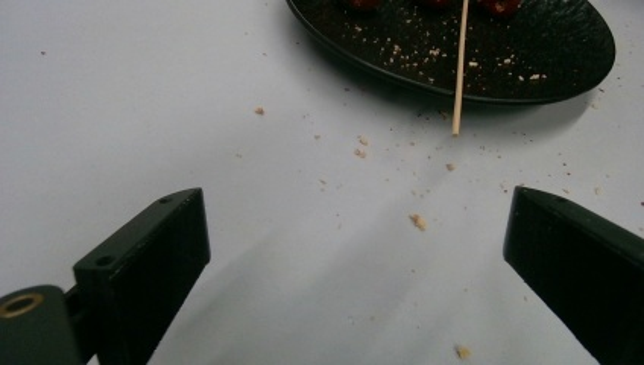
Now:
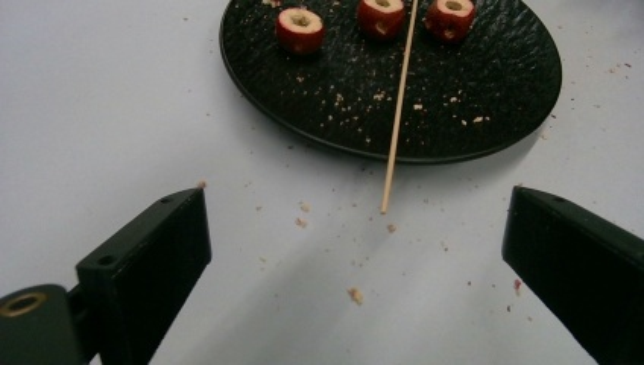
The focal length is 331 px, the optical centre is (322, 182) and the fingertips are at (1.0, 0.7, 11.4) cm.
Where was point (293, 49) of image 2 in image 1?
[353, 2]
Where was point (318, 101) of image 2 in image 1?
[377, 47]
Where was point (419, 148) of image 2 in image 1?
[481, 92]
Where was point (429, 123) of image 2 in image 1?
[486, 77]
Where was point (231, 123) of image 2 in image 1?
[288, 64]
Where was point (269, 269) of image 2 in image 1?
[330, 192]
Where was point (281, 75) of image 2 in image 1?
[341, 23]
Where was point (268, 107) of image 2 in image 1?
[332, 40]
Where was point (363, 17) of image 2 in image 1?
out of view
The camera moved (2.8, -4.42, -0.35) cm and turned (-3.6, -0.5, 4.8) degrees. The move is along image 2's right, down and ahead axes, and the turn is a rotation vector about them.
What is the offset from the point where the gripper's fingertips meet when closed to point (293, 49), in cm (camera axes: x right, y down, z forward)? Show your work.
Same point in image 1: (353, 2)
Lens distortion: small
Without the rotation = (353, 2) rotated by (3.6, 0.5, -4.8) degrees = (340, -28)
Disparity in y = -28 - 49 = -77 px
Pixels from centre = -28 - 182 = -210 px
Depth = (focal length × move down - pixels from centre × move ahead) / disparity = (331 × (-4.42) - (-210) × (-0.35)) / (-77) = (-1463.02 - 73.5) / (-77) = -1536.52 / (-77) = 20.0 cm
Right of the camera = (x - centre x) × depth / focal length = (293 - 322) × 20.0 / 331 = -1.8 cm
Down from the camera = (y - centre y) × depth / focal length = (49 - 182) × 20.0 / 331 = -8.0 cm
From the fingertips = (right, down, depth) - fingertips = (-1.8, -8.0, 20.0) - (1.0, 0.7, 11.4) = (-2.8, -8.7, 8.6) cm
If I closed now, would that point be between the fingertips? no
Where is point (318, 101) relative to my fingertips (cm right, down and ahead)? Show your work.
Same point in image 1: (377, 47)
Lens distortion: small
Without the rotation = (377, 47) rotated by (3.6, 0.5, -4.8) degrees = (369, 17)
Disparity in y = 17 - 101 = -84 px
Pixels from centre = 17 - 182 = -165 px
Depth = (focal length × move down - pixels from centre × move ahead) / disparity = (331 × (-4.42) - (-165) × (-0.35)) / (-84) = (-1463.02 - 57.75) / (-84) = -1520.77 / (-84) = 18.1 cm
Right of the camera = (x - centre x) × depth / focal length = (318 - 322) × 18.1 / 331 = -0.2 cm
Down from the camera = (y - centre y) × depth / focal length = (101 - 182) × 18.1 / 331 = -4.4 cm
From the fingertips = (right, down, depth) - fingertips = (-0.2, -4.4, 18.1) - (1.0, 0.7, 11.4) = (-1.2, -5.1, 6.7) cm
If I closed now, would that point be between the fingertips? no
